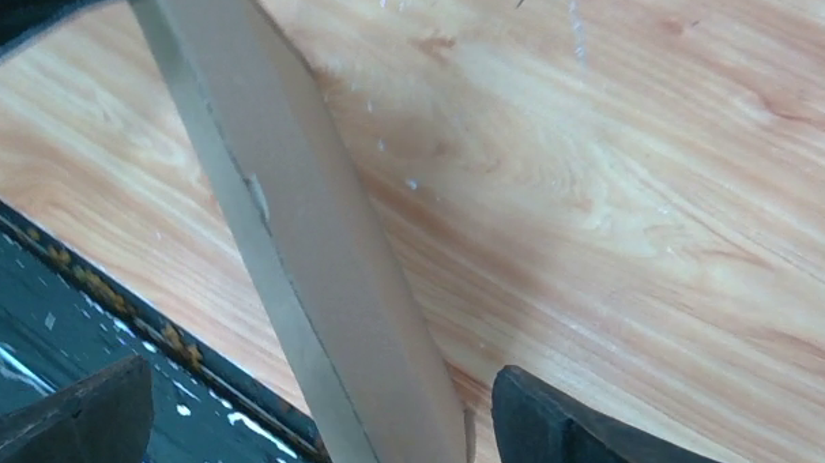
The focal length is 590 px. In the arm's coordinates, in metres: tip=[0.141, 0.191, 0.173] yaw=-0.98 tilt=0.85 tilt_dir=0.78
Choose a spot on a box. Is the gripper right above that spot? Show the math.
Box: at (330, 278)
Where the gripper would land: (343, 356)
Gap right in the image ≈ -0.005 m
Gap up in the image ≈ 0.023 m
Image right, in the arm's axes = (cos(yaw), sin(yaw)) = (cos(-0.98), sin(-0.98)) = (0.557, -0.830)
Image up, in the arm's axes = (-sin(yaw), cos(yaw)) = (0.830, 0.557)
Move = gap right × image right + gap up × image up = -0.005 × (0.557, -0.830) + 0.023 × (0.830, 0.557) = (0.016, 0.017) m
Target = tip + move = (0.141, 0.191) + (0.016, 0.017) = (0.157, 0.208) m
Distance to move = √(0.016² + 0.017²) = 0.023 m
Lined up (within 0.02 m)? 0.023 ≥ 0.02, so no
